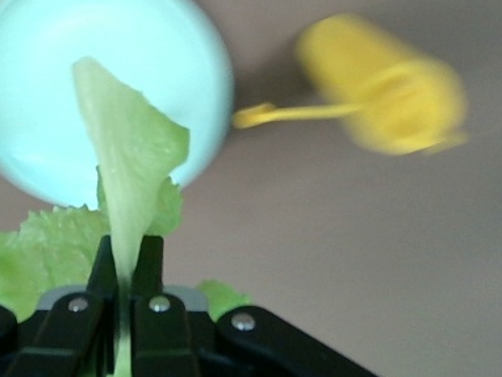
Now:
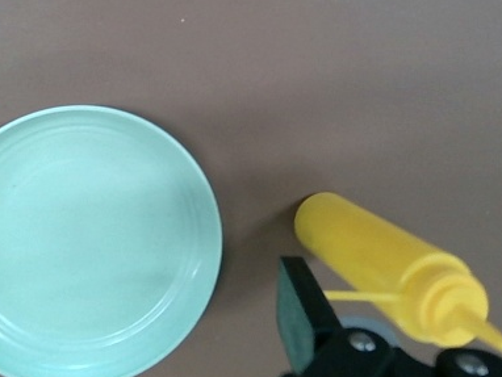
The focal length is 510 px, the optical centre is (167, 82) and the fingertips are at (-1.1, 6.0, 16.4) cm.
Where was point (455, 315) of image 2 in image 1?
[417, 118]
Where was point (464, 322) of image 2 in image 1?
[428, 124]
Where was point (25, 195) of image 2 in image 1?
[47, 54]
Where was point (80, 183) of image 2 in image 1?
[91, 37]
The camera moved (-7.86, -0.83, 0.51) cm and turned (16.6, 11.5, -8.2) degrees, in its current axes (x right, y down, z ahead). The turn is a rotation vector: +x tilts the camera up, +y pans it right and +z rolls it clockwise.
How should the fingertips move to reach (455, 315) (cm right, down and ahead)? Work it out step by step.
Same point in image 1: (417, 118)
Lens distortion: small
Without the rotation = (417, 118) rotated by (-16.6, -11.5, 8.2) degrees = (295, 294)
Disparity in x = 295 - 455 = -160 px
Pixels from centre = 295 - 167 = 128 px
Depth = (focal length * move right - pixels from centre * move ahead) / disparity = (510 * (-7.86) - 128 * 0.51) / (-160) = (-4008.6 - 65.28) / (-160) = -4073.88 / (-160) = 25.5 cm
Right of the camera ≈ 14.6 cm
Down from the camera ≈ 11.8 cm
Offset = (right, down, depth) - fingertips = (14.6, 11.8, 25.5) - (-1.1, 6.0, 16.4) = (15.7, 5.8, 9.1) cm
Between the fingers? no
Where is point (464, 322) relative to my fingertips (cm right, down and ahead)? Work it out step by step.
Same point in image 1: (428, 124)
Lens distortion: small
Without the rotation = (428, 124) rotated by (-16.6, -11.5, 8.2) degrees = (305, 302)
Disparity in x = 305 - 464 = -159 px
Pixels from centre = 305 - 167 = 138 px
Depth = (focal length * move right - pixels from centre * move ahead) / disparity = (510 * (-7.86) - 138 * 0.51) / (-159) = (-4008.6 - 70.38) / (-159) = -4078.98 / (-159) = 25.7 cm
Right of the camera ≈ 15.2 cm
Down from the camera ≈ 12.3 cm
Offset = (right, down, depth) - fingertips = (15.2, 12.3, 25.7) - (-1.1, 6.0, 16.4) = (16.3, 6.3, 9.3) cm
Between the fingers? no
